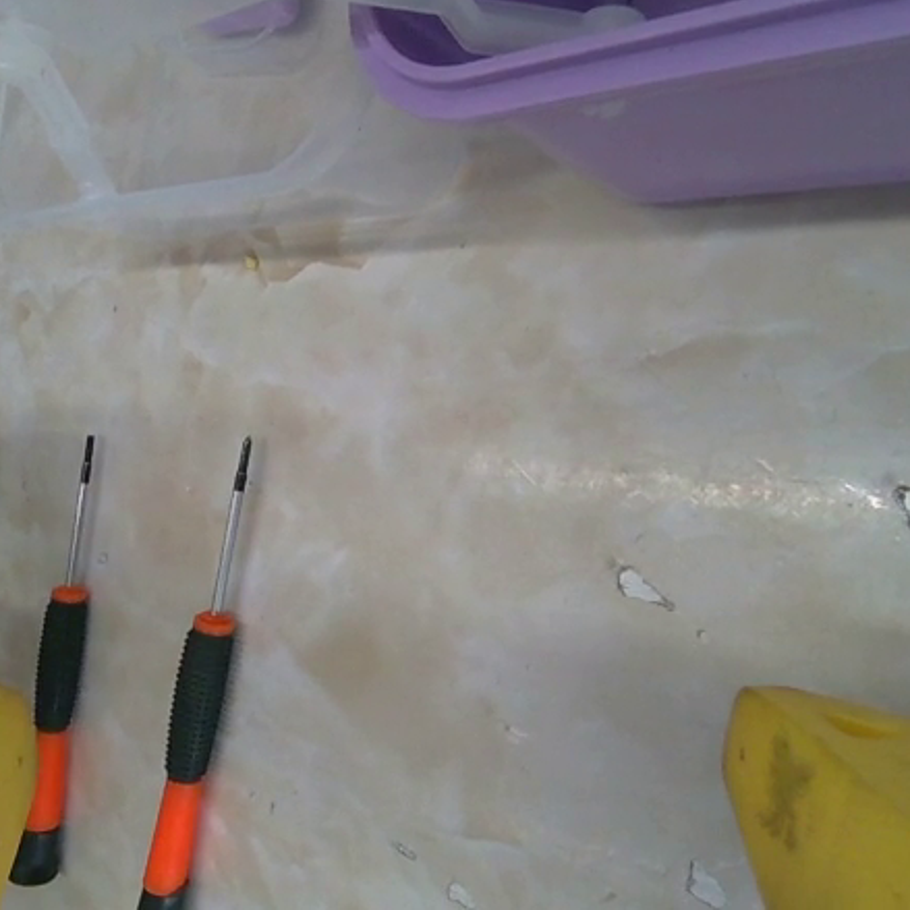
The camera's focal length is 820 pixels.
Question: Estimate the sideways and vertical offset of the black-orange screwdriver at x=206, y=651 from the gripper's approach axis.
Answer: left 0.046 m, down 0.080 m

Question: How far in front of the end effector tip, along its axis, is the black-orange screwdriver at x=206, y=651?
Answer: around 0.103 m

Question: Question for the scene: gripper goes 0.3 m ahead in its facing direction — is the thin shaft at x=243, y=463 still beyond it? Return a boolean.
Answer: false

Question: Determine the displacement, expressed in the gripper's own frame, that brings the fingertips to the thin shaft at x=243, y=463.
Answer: left 0.036 m, down 0.036 m, forward 0.129 m

